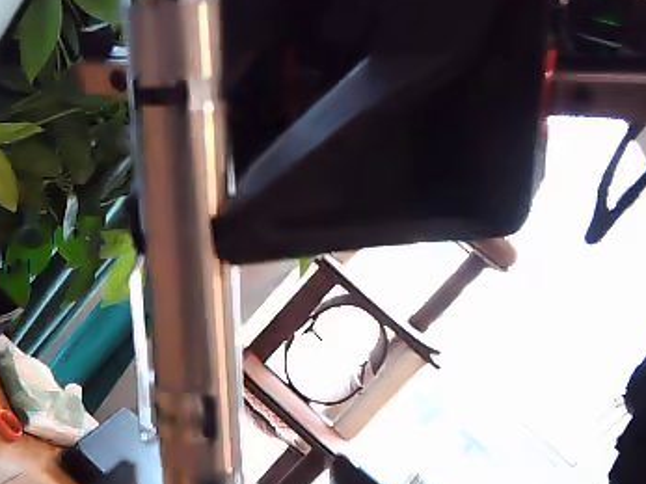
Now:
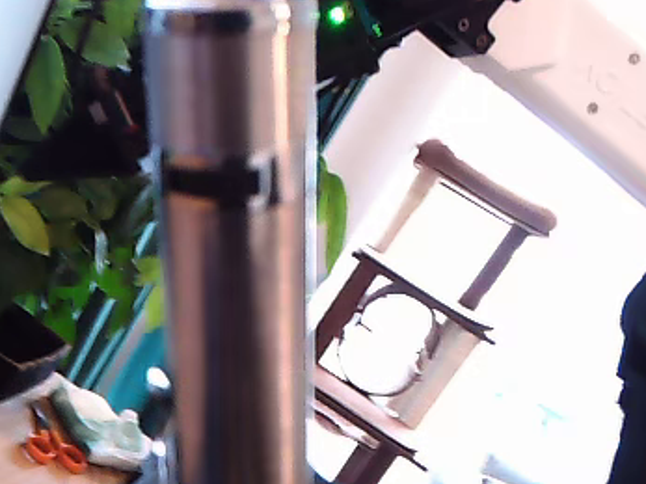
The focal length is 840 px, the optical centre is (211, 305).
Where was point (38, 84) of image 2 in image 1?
[31, 31]
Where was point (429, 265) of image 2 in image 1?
[384, 281]
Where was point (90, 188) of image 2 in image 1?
[68, 150]
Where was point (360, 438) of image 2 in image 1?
[292, 441]
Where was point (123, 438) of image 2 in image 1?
[65, 411]
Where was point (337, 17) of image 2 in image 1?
hidden
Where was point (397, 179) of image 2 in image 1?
hidden
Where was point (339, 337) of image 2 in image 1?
[289, 340]
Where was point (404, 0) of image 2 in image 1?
moved
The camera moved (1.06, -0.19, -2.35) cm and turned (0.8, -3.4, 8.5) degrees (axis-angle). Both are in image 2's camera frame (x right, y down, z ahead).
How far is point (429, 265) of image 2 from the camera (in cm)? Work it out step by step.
Same point in image 1: (384, 281)
Lens distortion: small
Without the rotation = (384, 281) rotated by (-0.8, 3.4, -8.5) degrees = (432, 263)
Parallax in x = 432 - 429 = 3 px, too small to triangulate
Depth by eye ≈ 303.1 cm
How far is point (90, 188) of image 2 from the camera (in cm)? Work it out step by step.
Same point in image 1: (68, 150)
Lens distortion: small
Without the rotation = (68, 150) rotated by (-0.8, 3.4, -8.5) degrees = (99, 182)
Parallax in x = 99 - 90 = 9 px, too small to triangulate
Depth by eye ≈ 69.4 cm
